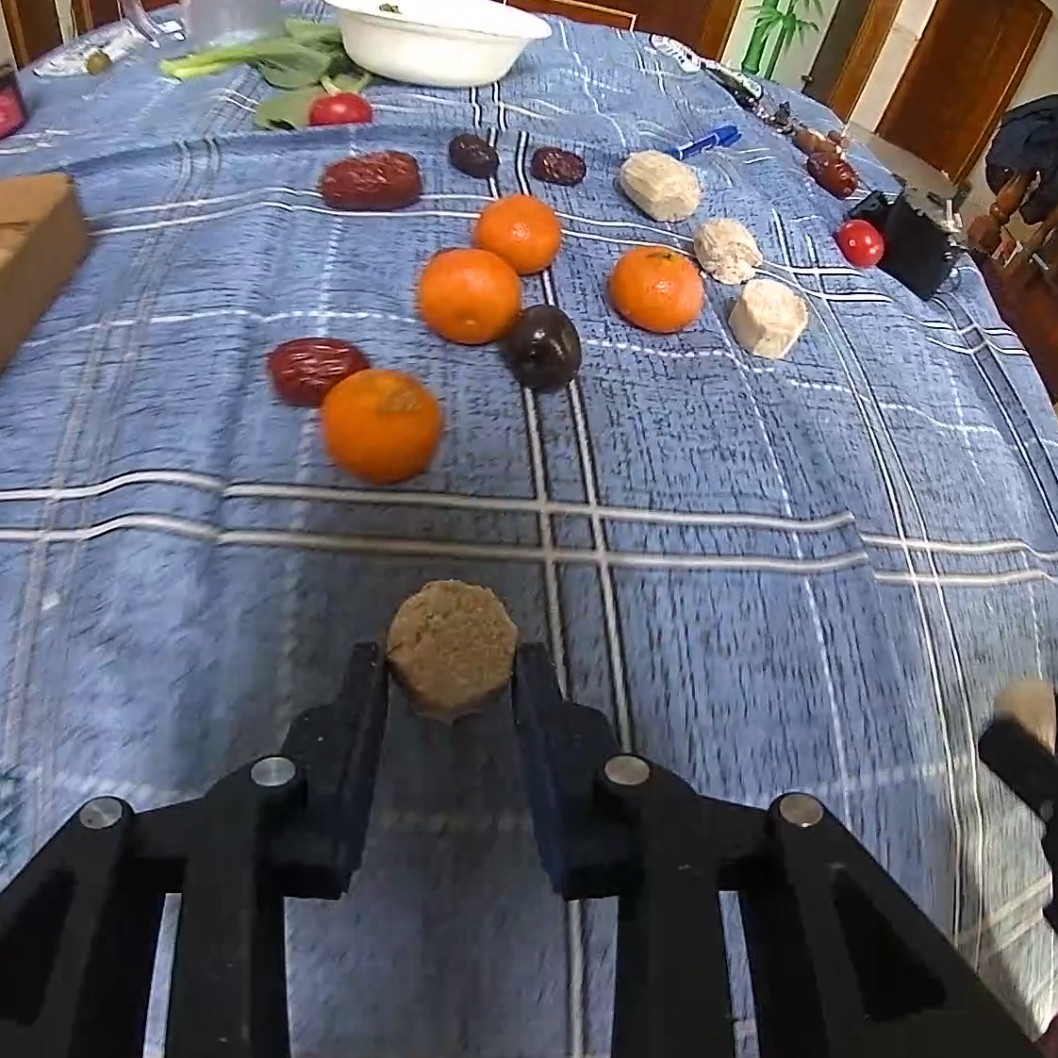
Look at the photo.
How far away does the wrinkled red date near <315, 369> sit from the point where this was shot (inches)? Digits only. 6.4
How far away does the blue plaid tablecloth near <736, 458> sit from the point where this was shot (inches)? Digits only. 7.1
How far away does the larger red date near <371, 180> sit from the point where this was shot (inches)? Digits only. 8.4
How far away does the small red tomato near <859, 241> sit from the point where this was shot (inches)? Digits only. 9.9
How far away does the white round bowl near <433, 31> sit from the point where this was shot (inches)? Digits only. 9.7
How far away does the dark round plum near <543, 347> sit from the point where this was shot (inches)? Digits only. 6.8
